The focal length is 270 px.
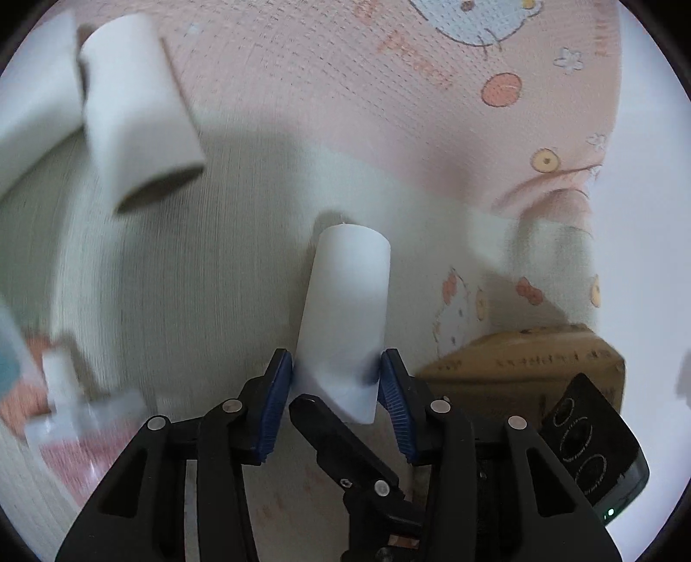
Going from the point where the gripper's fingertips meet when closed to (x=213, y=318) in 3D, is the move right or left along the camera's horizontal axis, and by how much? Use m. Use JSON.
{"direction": "left", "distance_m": 0.059}

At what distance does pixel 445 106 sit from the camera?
0.225 metres

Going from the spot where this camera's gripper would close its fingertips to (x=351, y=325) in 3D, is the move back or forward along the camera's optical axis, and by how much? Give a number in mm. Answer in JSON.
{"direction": "back", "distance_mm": 20}

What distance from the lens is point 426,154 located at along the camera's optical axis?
0.273 m

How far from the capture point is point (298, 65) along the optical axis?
0.464 feet

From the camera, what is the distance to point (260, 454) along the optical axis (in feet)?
0.195

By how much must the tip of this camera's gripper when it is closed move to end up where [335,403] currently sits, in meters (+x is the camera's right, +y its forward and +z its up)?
(-0.002, -0.027, -0.013)

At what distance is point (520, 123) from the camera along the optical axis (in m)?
0.257

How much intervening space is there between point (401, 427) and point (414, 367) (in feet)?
0.557

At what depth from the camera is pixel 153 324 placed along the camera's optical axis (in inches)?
3.62

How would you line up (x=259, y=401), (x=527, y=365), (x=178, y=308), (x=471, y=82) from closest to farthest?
(x=259, y=401), (x=178, y=308), (x=527, y=365), (x=471, y=82)

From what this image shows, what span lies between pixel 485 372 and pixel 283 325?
0.156 m

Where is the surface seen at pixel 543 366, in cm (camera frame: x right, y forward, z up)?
(14.9, 14.7, -5.7)

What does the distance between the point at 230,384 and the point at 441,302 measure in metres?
0.242

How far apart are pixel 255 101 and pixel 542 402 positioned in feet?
0.908

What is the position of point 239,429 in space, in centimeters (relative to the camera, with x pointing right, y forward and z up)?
(-3.0, 6.5, -4.1)

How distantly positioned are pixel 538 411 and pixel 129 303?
0.245 meters

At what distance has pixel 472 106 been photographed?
22.9cm

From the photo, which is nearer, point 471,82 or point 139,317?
point 139,317

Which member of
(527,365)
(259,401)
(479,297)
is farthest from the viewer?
(479,297)

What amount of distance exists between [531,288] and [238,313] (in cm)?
46.2

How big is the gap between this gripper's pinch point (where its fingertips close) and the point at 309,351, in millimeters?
26

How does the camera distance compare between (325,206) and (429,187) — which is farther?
(429,187)

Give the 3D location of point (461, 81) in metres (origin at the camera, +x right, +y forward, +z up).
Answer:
(0.129, 0.197, 0.221)

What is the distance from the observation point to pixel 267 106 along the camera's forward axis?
138 mm

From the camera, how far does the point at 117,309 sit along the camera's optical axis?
8.0cm
